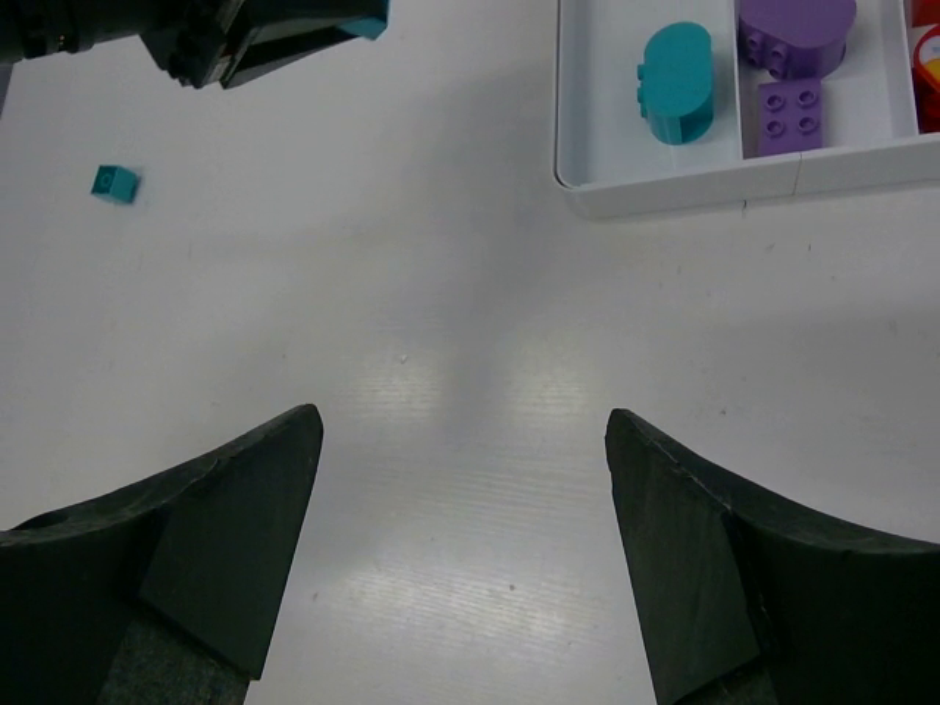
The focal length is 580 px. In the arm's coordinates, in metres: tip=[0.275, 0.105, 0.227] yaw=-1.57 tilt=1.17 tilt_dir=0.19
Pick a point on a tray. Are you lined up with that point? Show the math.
Tray: at (691, 182)
Where the gripper would land, going straight down: (625, 465)
Error right in the picture ≈ 0.053 m
Error up in the picture ≈ 0.153 m
Picture right, in the arm's axes = (cos(yaw), sin(yaw)) = (cos(-1.57), sin(-1.57)) = (0.001, -1.000)
Picture up, in the arm's axes = (-sin(yaw), cos(yaw)) = (1.000, 0.001)
Move = error right · picture right + error up · picture up = 0.053 · (0.001, -1.000) + 0.153 · (1.000, 0.001) = (0.153, -0.053) m
Target = tip + move = (0.275, 0.105) + (0.153, -0.053) = (0.428, 0.052) m
Length of the move = √(0.153² + (-0.053)²) = 0.162 m
Lined up (within 0.02 m)? 0.162 ≥ 0.02, so no
